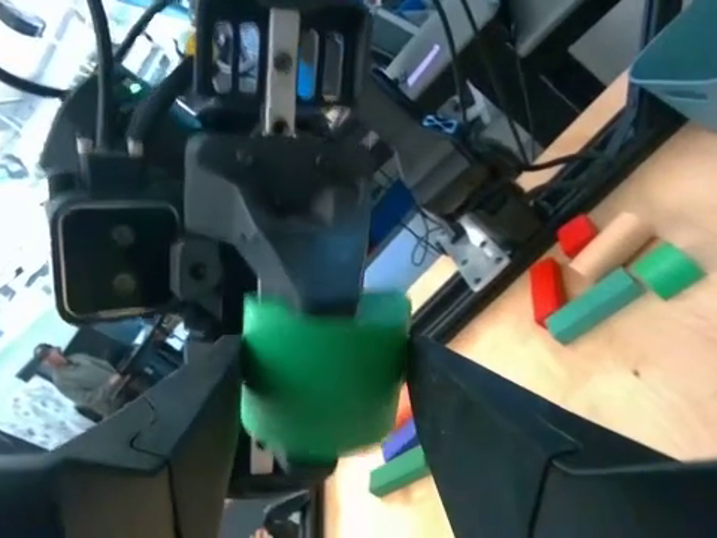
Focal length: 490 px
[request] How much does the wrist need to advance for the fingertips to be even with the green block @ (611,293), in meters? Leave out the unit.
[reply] 0.248
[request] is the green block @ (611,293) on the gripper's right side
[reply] yes
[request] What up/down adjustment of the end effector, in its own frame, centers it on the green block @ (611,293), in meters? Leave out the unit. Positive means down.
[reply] 0.086
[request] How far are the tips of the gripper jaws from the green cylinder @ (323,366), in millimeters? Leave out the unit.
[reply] 13
